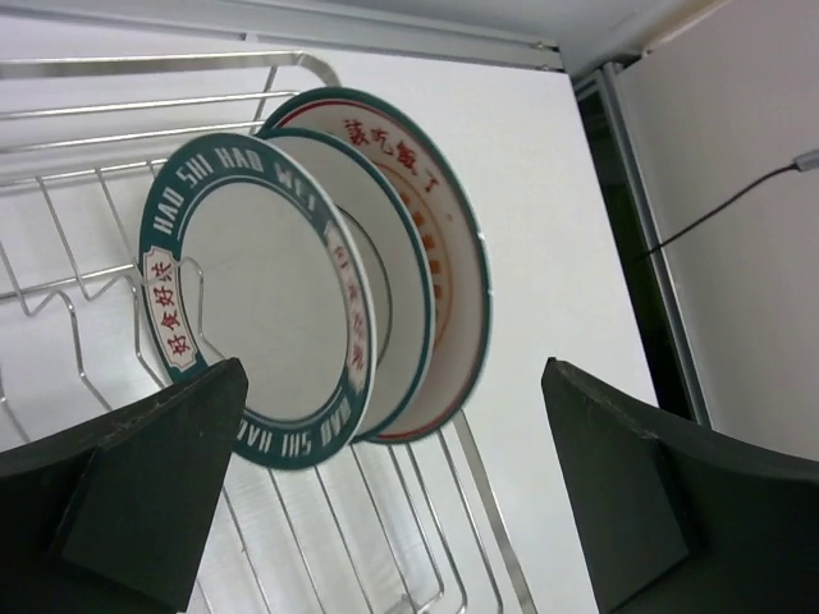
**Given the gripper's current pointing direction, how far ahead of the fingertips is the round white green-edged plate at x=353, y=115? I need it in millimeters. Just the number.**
144

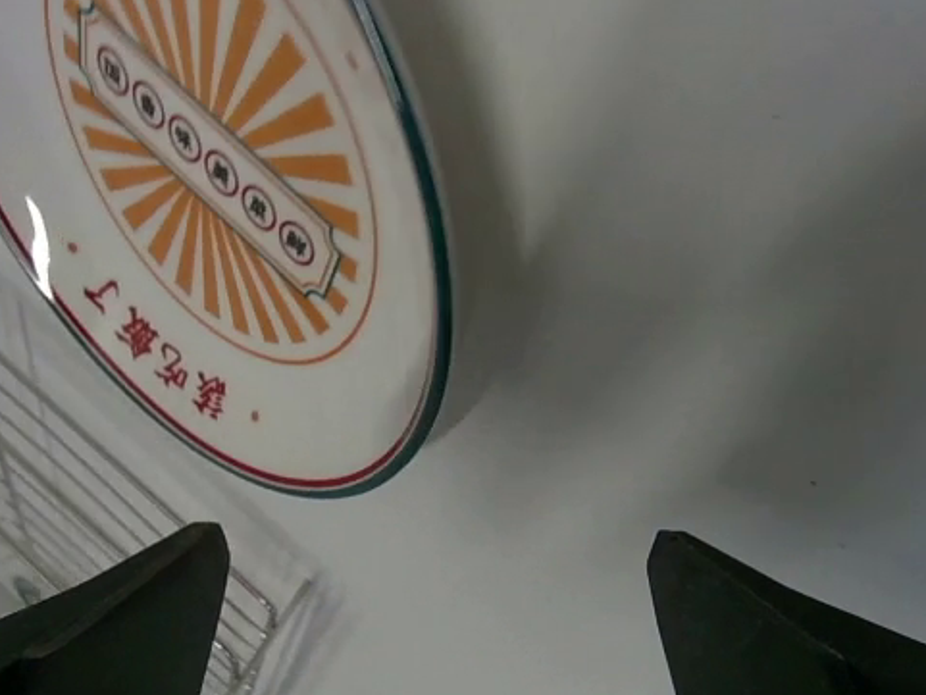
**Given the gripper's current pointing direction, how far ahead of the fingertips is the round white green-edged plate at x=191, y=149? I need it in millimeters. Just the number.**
114

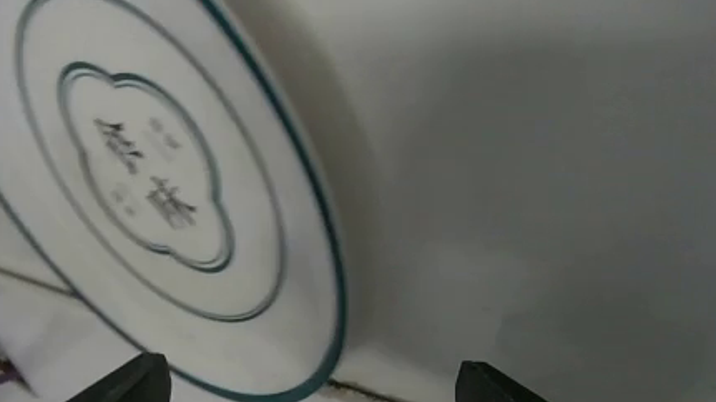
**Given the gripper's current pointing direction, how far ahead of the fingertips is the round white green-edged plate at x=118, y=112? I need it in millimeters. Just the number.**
89

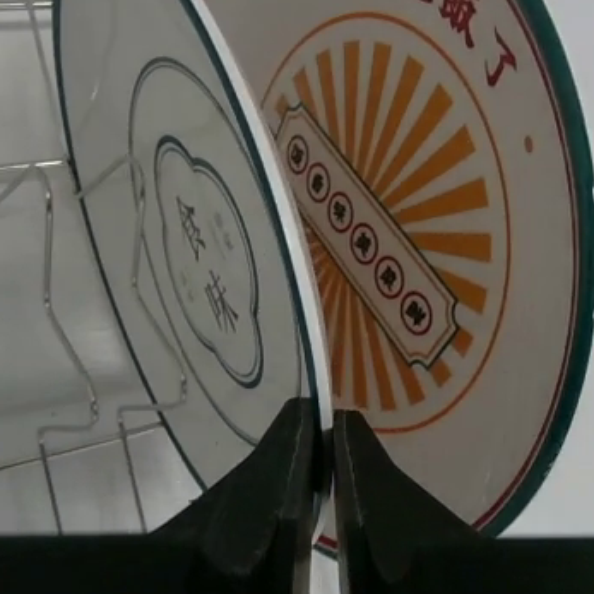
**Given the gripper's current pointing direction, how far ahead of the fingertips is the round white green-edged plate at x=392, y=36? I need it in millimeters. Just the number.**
64

